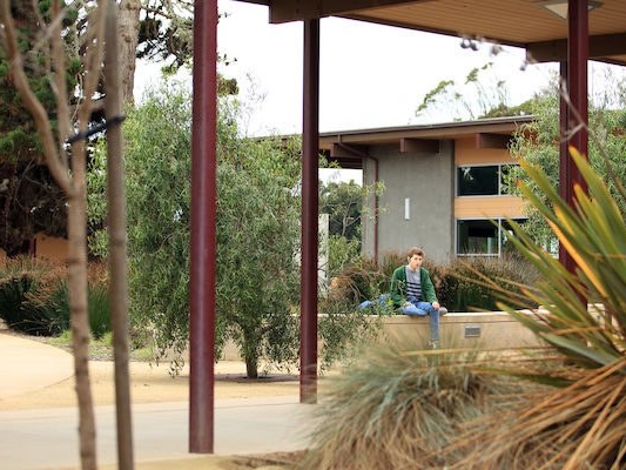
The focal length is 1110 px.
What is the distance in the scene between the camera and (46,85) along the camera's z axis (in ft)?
68.2

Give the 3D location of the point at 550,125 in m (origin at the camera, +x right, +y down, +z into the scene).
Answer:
(4.61, -2.14, 21.48)

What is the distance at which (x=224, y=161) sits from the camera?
12312mm

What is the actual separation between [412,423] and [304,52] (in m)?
5.64

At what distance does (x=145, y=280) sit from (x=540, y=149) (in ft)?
38.0

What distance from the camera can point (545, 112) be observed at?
2180 cm

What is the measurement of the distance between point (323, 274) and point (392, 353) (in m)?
6.58

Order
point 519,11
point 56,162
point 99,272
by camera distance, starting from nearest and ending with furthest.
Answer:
point 56,162 < point 519,11 < point 99,272

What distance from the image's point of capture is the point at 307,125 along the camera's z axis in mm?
10548

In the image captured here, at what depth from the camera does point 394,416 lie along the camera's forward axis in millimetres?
5689

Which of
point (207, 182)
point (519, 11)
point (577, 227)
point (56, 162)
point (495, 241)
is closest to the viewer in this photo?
point (56, 162)

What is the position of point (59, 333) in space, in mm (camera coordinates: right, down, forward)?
(-4603, 1780, 20110)

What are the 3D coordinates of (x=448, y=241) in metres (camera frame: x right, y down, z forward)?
(3.77, 0.18, 30.90)

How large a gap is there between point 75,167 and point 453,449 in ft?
7.68

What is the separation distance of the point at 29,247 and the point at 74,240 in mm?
26184

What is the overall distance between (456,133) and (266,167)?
56.8 ft

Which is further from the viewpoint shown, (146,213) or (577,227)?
(146,213)

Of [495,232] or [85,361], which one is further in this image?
[495,232]

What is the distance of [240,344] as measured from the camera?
42.6 feet

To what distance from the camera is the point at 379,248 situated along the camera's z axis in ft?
106

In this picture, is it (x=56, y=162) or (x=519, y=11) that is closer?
(x=56, y=162)

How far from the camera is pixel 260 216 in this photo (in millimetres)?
12036

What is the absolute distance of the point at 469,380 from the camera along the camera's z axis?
594 centimetres
